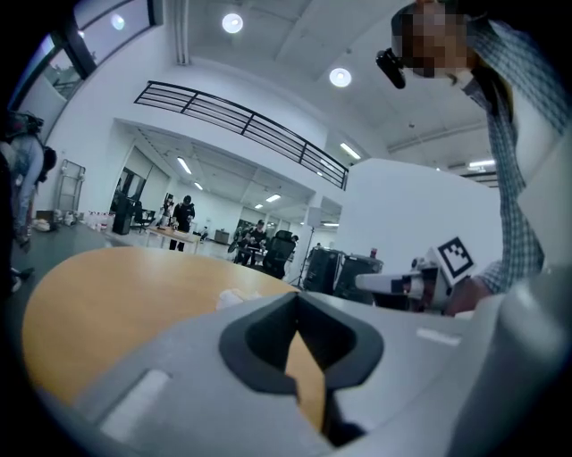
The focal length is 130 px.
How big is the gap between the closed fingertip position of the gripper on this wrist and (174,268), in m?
0.602

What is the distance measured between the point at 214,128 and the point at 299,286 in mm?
3448

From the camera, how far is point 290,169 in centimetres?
277.7

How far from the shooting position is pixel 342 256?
2.369 meters

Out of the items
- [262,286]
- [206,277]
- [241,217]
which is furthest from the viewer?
[241,217]

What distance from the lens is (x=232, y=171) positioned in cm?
337.8

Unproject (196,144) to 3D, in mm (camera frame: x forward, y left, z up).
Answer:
(2161, 1883, 1665)

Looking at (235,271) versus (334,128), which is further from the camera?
(334,128)

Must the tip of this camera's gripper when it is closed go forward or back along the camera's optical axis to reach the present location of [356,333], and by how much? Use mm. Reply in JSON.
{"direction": "back", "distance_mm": 57}

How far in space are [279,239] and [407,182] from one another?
2.696 m

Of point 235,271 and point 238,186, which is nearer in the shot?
point 235,271

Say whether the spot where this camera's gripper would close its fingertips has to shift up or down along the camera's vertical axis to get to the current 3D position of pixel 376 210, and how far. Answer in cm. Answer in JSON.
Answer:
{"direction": "up", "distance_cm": 38.2}

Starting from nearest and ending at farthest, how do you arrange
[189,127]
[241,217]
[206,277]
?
1. [206,277]
2. [189,127]
3. [241,217]

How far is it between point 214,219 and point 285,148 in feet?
10.990

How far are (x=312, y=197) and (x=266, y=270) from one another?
2010mm

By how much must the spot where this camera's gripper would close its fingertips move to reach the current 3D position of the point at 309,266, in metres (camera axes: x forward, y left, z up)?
(2.486, -0.402, -0.755)

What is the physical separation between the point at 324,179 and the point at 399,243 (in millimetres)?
2178

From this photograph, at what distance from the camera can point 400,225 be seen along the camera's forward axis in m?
1.993

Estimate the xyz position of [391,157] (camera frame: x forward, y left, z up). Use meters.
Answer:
(3.968, -3.774, 2.545)

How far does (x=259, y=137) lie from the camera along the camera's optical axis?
99.19 inches

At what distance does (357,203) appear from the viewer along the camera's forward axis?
9.868 feet

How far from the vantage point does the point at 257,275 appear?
0.776 meters

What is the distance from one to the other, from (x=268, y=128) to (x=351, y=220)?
111.91 inches

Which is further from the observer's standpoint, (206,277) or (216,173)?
(216,173)

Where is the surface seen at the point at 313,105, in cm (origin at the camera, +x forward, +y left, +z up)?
(290.8, -65.6, 327.9)

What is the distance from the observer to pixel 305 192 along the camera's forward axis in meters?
3.296

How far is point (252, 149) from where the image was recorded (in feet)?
7.863
